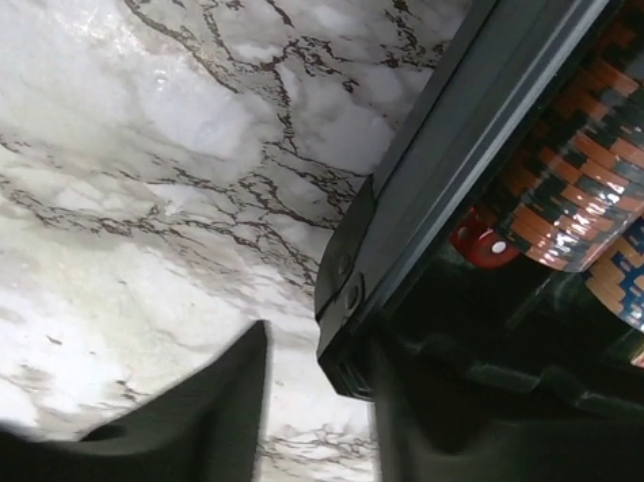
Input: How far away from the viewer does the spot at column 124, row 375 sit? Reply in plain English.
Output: The spot at column 124, row 375 appears at a camera distance of 22.1 cm.
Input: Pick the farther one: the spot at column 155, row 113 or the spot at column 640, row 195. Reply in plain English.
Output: In terms of distance to the camera, between the spot at column 155, row 113 and the spot at column 640, row 195 the larger belongs to the spot at column 155, row 113.
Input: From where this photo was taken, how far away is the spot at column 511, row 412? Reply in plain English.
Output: The picture puts the spot at column 511, row 412 at a depth of 16.4 cm.
